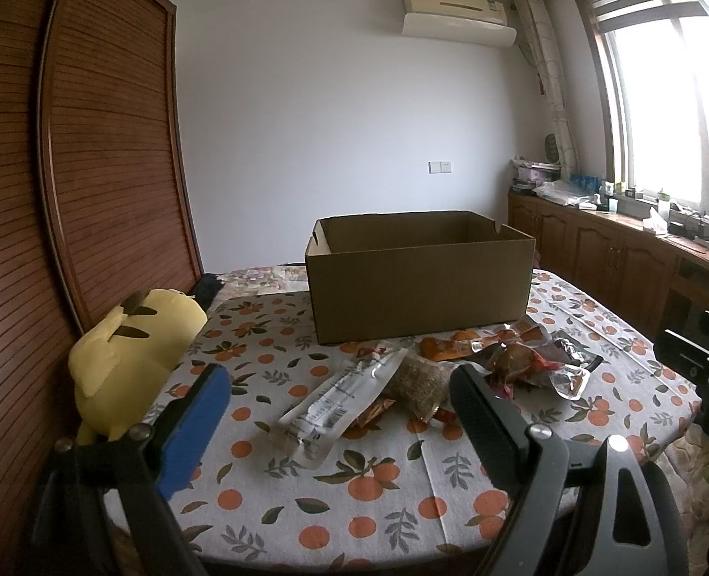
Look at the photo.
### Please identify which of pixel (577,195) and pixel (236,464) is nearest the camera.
pixel (236,464)

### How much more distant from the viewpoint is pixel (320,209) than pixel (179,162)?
3.6 ft

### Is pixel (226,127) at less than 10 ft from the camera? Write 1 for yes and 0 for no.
1

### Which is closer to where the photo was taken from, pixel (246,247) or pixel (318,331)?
pixel (318,331)

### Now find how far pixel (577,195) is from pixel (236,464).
7.0 ft

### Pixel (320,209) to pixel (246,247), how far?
2.1 ft

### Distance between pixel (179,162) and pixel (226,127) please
3.4 ft

